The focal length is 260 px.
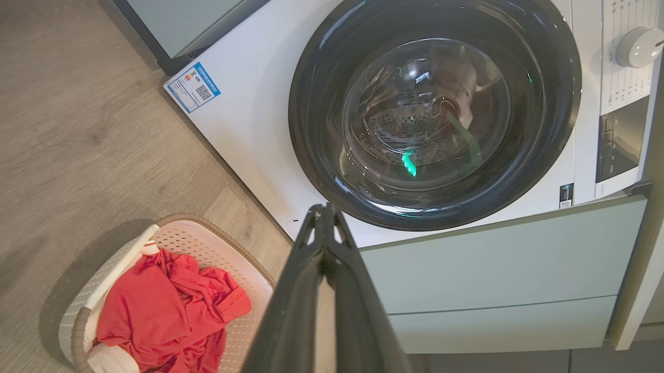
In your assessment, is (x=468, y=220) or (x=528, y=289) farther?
(x=528, y=289)

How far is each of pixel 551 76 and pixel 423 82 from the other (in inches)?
7.32

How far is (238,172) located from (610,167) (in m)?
0.794

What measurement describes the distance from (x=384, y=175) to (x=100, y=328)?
20.90 inches

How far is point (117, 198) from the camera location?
0.431 m

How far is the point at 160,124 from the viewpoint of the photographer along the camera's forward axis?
21.35 inches

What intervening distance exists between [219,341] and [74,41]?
619 millimetres

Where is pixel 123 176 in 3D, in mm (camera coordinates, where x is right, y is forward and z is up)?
(-376, 449, 5)

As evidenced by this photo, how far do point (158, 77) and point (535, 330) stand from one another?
1.454 meters

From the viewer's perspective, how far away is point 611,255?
0.612 m

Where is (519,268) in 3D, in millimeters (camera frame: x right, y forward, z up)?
(534, 703, -251)

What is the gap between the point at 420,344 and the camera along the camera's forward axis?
3.856ft

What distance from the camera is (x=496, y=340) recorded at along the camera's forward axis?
40.46 inches

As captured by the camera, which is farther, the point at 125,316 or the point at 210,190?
the point at 210,190

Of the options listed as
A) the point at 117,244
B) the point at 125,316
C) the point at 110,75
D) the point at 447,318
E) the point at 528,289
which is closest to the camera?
the point at 125,316

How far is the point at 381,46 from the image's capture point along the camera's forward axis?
1.329ft

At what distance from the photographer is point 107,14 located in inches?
19.79

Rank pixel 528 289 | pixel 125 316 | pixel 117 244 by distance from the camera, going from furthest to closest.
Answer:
1. pixel 528 289
2. pixel 117 244
3. pixel 125 316

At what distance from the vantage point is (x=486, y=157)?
0.497 meters

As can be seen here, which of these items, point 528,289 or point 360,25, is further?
point 528,289

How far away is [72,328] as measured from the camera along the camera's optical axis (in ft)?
0.734

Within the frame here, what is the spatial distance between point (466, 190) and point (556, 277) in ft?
1.575

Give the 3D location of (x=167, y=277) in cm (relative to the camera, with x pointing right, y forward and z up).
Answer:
(-26.7, 40.8, -16.0)
